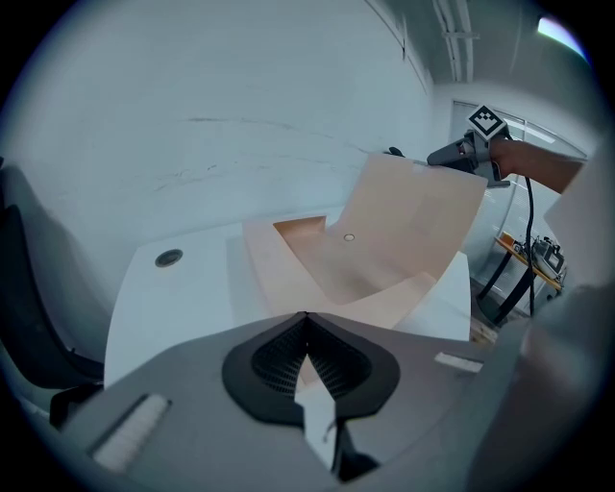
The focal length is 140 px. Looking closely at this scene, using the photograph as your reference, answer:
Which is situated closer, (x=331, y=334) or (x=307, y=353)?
(x=331, y=334)

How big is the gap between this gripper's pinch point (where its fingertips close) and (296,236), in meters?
0.290

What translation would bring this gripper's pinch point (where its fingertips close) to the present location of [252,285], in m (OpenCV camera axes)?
(-0.105, 0.022, 0.132)

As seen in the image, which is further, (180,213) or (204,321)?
(180,213)

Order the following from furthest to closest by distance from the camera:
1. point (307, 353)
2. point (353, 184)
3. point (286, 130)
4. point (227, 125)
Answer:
1. point (353, 184)
2. point (286, 130)
3. point (227, 125)
4. point (307, 353)

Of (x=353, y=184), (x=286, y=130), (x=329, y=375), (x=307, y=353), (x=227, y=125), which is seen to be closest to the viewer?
(x=329, y=375)

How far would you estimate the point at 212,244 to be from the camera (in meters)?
0.326

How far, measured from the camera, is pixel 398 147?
95.1 centimetres

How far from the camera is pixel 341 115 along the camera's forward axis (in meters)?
0.512

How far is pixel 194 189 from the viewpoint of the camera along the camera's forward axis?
0.330 m

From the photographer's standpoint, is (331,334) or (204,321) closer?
(331,334)

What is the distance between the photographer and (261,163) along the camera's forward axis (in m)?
0.424

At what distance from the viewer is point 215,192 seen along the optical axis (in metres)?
0.372

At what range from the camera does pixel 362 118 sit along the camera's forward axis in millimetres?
589

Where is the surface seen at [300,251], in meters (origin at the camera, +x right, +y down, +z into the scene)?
(-0.017, 0.019, 0.346)

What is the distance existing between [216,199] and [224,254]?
7.61 inches

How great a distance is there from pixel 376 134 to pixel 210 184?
922 millimetres

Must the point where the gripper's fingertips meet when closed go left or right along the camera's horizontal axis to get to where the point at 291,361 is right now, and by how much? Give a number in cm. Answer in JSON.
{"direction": "left", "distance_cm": 1.9}

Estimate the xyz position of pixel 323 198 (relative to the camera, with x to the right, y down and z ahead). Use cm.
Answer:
(7.6, -21.3, 66.6)

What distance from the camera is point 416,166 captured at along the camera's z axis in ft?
0.947

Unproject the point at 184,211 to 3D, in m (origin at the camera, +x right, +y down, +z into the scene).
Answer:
(-0.348, -0.089, 0.333)

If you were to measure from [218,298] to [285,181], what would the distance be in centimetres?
44.3

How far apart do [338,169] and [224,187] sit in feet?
1.693

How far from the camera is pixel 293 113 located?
15.71 inches

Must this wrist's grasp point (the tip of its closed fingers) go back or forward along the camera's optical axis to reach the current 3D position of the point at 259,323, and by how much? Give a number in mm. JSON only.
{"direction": "back", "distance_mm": 21}

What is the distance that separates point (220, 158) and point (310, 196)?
14.94 inches

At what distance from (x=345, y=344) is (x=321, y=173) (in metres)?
0.642
